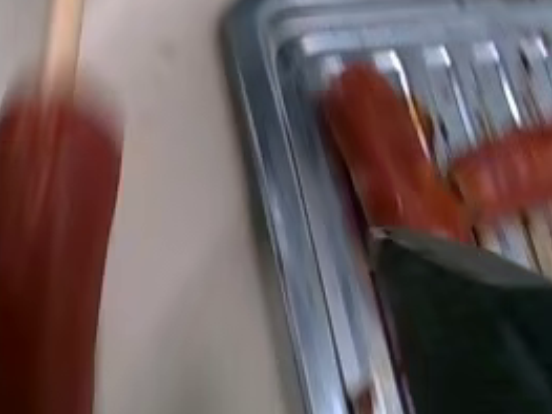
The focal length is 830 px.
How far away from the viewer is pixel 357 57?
0.206m

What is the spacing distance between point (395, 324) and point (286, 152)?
0.289 ft

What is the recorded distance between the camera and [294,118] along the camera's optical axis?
0.637 feet

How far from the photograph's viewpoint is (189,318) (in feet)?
0.592

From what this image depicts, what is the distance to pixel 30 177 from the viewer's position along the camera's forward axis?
0.365ft

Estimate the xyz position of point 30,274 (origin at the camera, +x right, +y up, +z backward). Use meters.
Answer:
(-0.037, -0.010, -0.120)

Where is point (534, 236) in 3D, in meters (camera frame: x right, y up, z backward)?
(0.057, -0.006, -0.199)

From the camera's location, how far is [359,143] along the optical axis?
18.7 cm

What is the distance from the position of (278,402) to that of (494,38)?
10.6 cm

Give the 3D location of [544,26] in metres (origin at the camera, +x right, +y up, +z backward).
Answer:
(0.066, 0.046, -0.220)

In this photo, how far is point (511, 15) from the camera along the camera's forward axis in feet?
0.719

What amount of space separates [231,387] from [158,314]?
2.2 centimetres

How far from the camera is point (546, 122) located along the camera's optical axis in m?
0.199

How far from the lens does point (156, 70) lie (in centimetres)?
19.9

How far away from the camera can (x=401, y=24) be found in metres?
0.211
